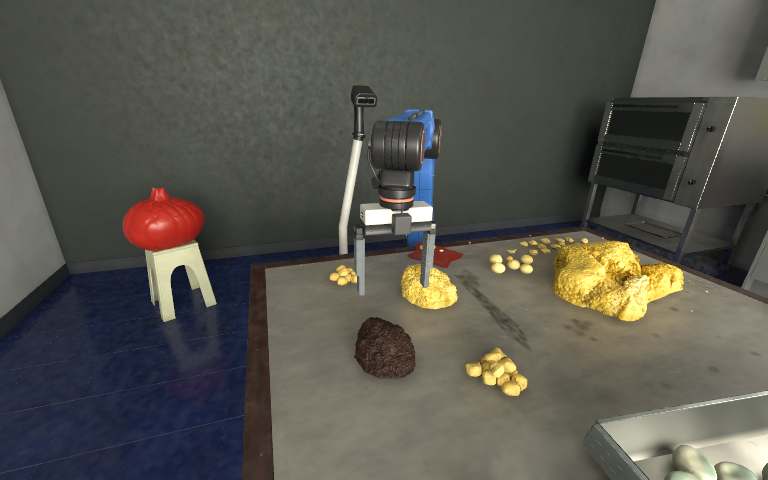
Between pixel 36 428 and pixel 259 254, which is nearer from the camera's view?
pixel 36 428

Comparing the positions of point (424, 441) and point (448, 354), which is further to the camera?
point (448, 354)

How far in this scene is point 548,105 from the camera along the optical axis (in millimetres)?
3303

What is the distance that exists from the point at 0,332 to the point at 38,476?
1.124 metres

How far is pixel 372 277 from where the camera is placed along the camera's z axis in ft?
3.146

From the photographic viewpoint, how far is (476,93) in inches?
119.06

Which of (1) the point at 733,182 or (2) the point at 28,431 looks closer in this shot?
(2) the point at 28,431

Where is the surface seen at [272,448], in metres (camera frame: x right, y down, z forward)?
(-0.156, 0.292, 0.482)

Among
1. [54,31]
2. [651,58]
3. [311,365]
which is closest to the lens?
[311,365]

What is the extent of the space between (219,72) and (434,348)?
249.3 centimetres

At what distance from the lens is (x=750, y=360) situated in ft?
2.212

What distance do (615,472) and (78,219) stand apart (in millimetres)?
3162

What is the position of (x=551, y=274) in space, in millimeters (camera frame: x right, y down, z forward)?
(487, 100, 1001)

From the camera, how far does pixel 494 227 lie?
361.0 cm

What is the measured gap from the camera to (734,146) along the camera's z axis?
235.7 centimetres

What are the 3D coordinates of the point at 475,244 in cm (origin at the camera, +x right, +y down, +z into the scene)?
(32.0, 1.6, 120.3)

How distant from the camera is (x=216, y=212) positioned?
2.686 metres

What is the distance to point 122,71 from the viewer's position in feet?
7.221

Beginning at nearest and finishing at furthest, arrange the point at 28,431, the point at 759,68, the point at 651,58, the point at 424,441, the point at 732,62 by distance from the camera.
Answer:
the point at 424,441
the point at 28,431
the point at 759,68
the point at 732,62
the point at 651,58

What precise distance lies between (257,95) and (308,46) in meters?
0.510

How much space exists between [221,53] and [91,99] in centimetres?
86.1

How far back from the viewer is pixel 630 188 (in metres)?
2.900

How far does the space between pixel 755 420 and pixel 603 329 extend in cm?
28.1
